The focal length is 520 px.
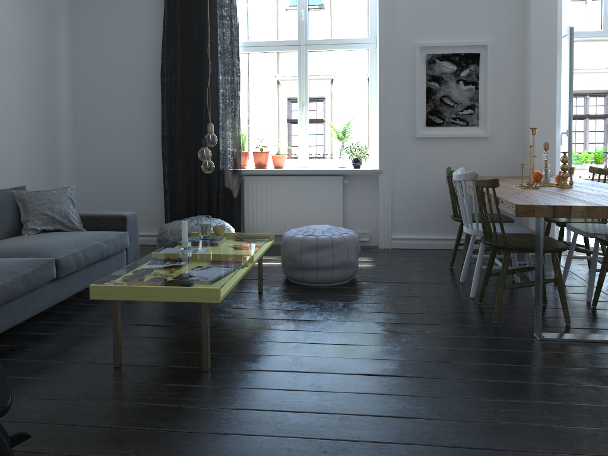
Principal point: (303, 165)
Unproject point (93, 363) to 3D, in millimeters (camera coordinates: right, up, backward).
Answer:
(-991, -932, -2461)

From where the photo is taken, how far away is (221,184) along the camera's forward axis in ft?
16.8

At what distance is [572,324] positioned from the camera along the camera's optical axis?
116 inches

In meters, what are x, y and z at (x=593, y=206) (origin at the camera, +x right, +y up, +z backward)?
(1.41, -0.20, -2.56)

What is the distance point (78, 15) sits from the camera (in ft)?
17.5

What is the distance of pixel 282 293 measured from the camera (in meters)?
3.60

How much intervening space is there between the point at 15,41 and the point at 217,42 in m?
1.74

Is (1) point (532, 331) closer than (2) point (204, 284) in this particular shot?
Yes

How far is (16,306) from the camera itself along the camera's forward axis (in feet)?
9.02

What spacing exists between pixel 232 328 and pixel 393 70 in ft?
9.99

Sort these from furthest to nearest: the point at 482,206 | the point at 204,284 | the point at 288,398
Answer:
the point at 204,284, the point at 482,206, the point at 288,398

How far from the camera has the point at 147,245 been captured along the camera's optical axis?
533cm

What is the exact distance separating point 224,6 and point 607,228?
3736 mm

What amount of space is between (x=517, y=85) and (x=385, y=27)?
4.42 ft

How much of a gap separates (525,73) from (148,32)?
12.1 ft

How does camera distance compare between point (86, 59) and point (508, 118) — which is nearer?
point (508, 118)

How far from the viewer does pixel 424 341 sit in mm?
2712

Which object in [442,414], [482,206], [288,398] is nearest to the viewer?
[442,414]

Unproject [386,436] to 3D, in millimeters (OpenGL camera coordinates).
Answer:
(290, -949, -1830)

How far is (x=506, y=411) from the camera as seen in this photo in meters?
2.00

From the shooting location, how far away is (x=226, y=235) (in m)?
9.35

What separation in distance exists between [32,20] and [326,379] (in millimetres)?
4194

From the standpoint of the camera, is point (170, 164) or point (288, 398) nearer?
point (288, 398)
